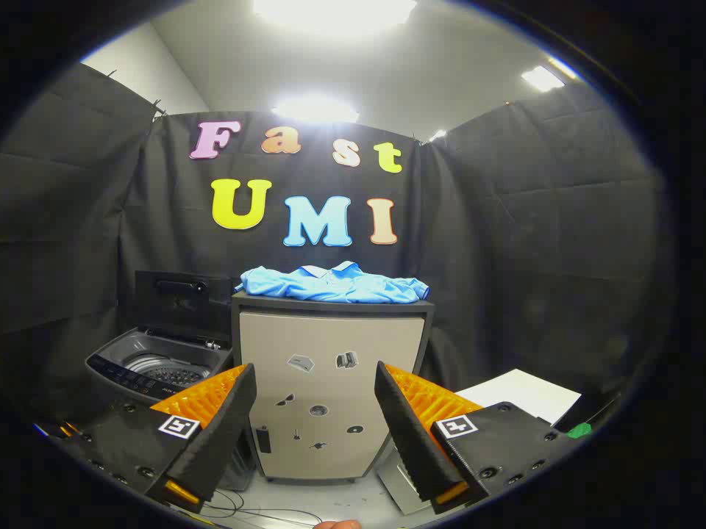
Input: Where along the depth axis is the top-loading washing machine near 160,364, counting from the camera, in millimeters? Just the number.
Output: 515
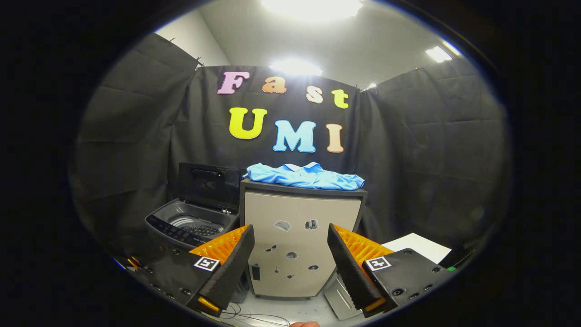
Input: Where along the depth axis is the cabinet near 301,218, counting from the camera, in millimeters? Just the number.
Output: 422
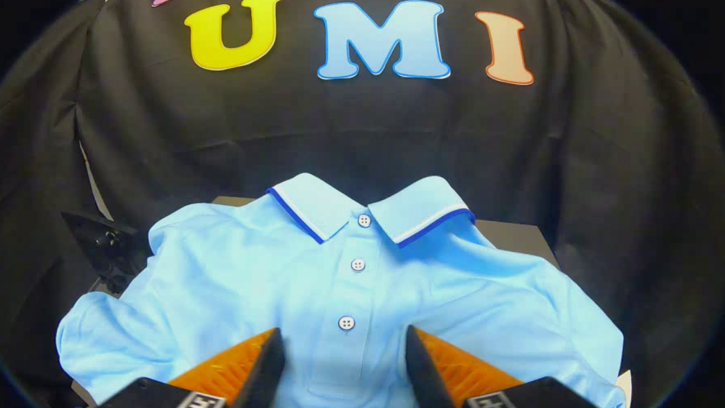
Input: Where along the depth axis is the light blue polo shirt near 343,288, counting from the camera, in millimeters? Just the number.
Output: 173
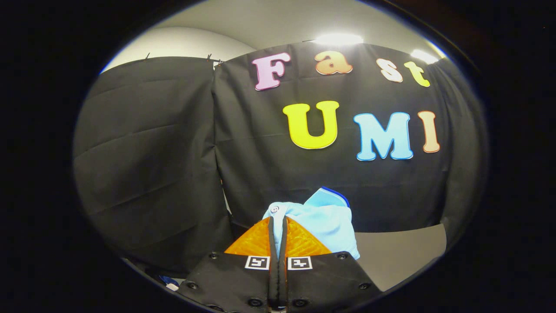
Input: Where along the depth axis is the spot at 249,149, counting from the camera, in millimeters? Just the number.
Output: 863
